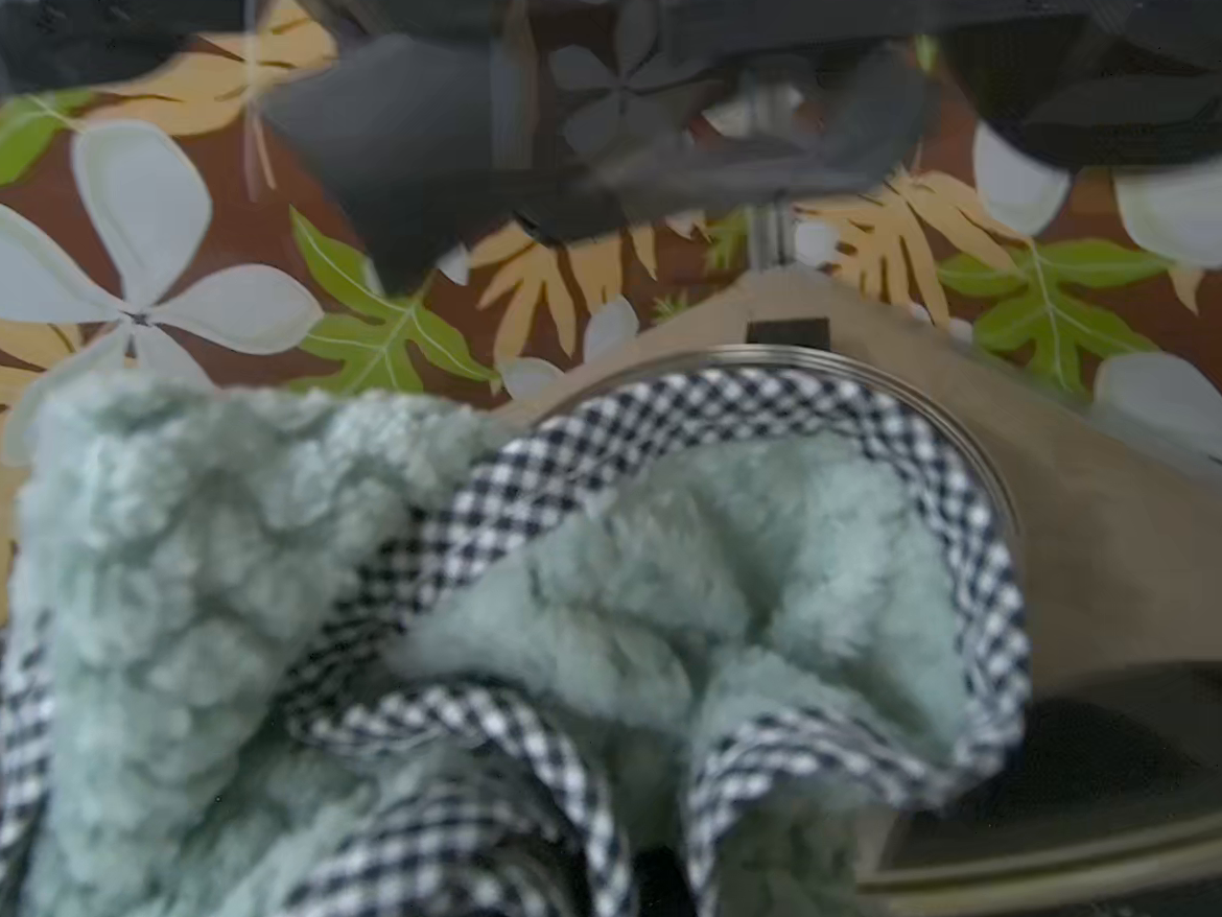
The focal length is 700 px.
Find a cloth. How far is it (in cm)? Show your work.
Location: (245, 699)
Edges: (1, 713), (1021, 708)
Apparent size = sqrt((1021 - 1)^2 + (713 - 708)^2) = 1020 px
Physical size ≈ 9.1 cm
Distance from the camera = focal length * physical size / apparent size = 700 * 9.1 / 1020 = 6.2 cm
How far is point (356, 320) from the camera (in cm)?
63.8
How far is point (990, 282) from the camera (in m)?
0.59
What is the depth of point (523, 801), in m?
0.06
